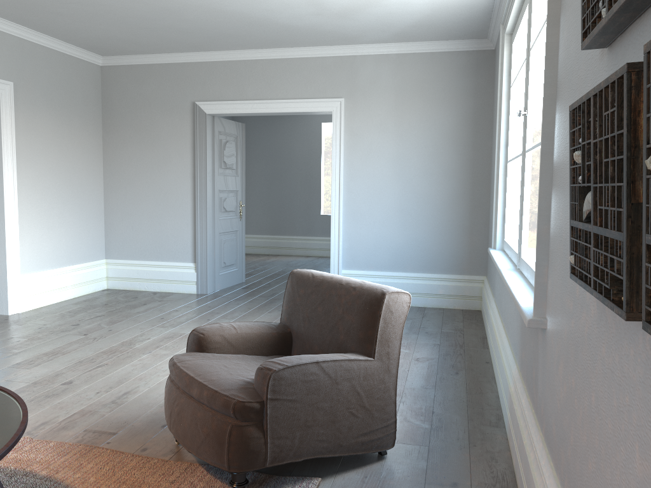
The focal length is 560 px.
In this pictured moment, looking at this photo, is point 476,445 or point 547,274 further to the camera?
point 476,445

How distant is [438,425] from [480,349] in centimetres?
157

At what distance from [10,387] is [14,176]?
2644mm

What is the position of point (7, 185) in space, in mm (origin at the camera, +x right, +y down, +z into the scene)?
(-2989, -519, 5307)

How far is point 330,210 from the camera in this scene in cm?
1270

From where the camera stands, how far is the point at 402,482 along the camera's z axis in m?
2.39

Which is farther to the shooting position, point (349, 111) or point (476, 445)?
point (349, 111)

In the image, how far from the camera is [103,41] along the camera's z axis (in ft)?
19.3

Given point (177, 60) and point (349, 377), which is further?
point (177, 60)

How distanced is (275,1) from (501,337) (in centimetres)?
312

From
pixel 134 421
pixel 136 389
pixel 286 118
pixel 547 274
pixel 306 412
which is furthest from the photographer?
pixel 286 118

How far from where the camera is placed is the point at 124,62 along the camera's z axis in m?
6.55

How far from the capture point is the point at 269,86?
6.20 metres

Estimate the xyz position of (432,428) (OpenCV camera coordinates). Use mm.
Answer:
(557, 980, 2934)

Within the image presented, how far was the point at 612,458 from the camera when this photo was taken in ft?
3.83

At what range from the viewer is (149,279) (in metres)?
6.70

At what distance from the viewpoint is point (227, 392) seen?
2201 mm

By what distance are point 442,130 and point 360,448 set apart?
13.4 feet

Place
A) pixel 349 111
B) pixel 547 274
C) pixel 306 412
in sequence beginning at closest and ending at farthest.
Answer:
pixel 547 274 → pixel 306 412 → pixel 349 111

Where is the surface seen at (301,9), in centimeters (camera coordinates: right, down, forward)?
(-21, -194, 473)

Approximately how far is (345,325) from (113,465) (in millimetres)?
1195

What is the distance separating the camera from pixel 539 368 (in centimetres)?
217

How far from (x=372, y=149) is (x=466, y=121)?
1008mm
